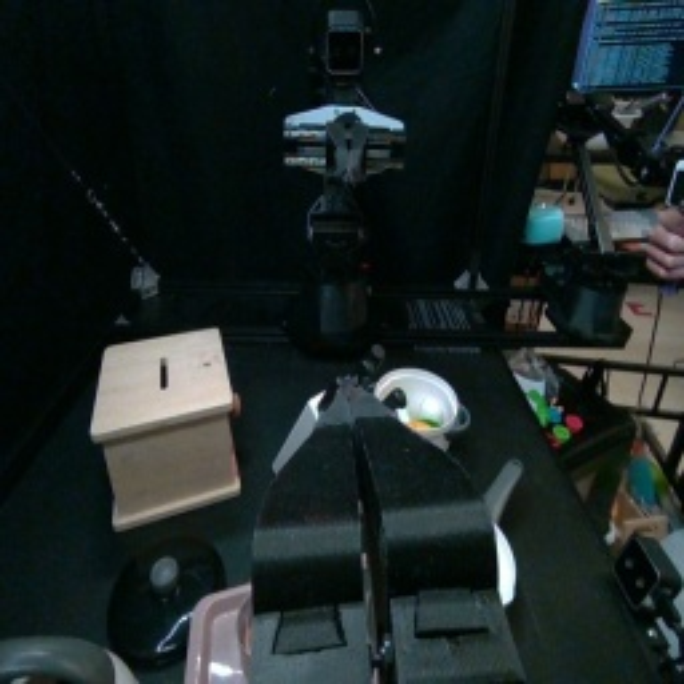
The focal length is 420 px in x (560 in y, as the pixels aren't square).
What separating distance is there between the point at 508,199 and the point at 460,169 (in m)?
0.116

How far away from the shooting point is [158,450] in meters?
0.449

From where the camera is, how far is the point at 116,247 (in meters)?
0.790

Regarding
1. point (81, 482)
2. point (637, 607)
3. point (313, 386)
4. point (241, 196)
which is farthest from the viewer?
point (241, 196)

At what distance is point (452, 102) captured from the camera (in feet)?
2.656

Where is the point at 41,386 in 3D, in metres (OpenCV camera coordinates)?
(-0.440, 0.045, 0.605)

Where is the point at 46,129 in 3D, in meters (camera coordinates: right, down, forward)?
(-0.439, -0.239, 0.613)

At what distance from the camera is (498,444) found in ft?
1.910

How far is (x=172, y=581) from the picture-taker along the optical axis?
1.287ft

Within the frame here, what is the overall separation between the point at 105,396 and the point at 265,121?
0.505 metres

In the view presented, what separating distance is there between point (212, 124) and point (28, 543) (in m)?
0.595

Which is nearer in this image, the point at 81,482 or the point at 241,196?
the point at 81,482

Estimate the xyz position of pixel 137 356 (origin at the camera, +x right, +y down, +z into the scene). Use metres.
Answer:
(-0.249, 0.011, 0.504)

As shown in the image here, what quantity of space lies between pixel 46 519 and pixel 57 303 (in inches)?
10.75

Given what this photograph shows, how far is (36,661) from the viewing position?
0.871 feet

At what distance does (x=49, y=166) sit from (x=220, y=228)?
0.301 m

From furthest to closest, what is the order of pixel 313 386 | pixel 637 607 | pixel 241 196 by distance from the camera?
pixel 241 196 → pixel 313 386 → pixel 637 607

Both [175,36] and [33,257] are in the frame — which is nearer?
[33,257]

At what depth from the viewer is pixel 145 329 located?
76.3 cm

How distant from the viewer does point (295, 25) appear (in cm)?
73.2

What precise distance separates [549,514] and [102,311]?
752mm

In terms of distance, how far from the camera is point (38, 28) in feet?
1.961

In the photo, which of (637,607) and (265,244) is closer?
(637,607)
